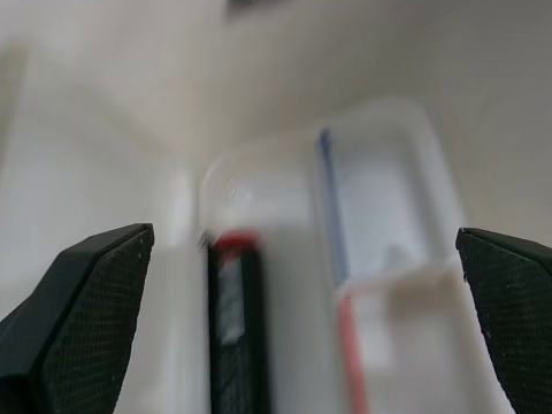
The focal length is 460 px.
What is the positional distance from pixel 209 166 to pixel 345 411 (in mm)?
117

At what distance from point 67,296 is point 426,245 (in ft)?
0.354

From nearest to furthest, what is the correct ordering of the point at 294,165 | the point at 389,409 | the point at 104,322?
the point at 104,322, the point at 389,409, the point at 294,165

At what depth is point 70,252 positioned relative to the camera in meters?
0.075

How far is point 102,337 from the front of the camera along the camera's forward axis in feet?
0.239

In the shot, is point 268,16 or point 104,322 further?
point 268,16

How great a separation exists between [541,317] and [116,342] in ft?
0.233

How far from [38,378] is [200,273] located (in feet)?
0.413

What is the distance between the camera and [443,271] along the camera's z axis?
135 mm

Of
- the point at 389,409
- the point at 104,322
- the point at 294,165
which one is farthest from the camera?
the point at 294,165

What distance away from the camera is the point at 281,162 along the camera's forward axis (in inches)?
7.24

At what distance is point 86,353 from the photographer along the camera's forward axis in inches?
2.65

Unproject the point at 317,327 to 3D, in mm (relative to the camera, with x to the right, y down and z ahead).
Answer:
(14, 39, 148)

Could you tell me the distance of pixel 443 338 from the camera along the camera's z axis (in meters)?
0.128

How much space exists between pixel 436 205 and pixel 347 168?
3.6cm

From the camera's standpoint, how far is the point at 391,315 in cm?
13.7

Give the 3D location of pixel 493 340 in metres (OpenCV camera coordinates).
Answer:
(0.042, 0.026, 0.086)

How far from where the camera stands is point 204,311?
6.82 inches

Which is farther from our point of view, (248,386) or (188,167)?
(188,167)

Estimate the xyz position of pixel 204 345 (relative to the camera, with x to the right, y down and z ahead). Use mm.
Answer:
(-26, 51, 167)

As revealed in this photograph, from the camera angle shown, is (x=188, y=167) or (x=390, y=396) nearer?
(x=390, y=396)

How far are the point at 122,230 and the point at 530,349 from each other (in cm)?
7.9

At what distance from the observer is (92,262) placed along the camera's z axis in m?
0.072
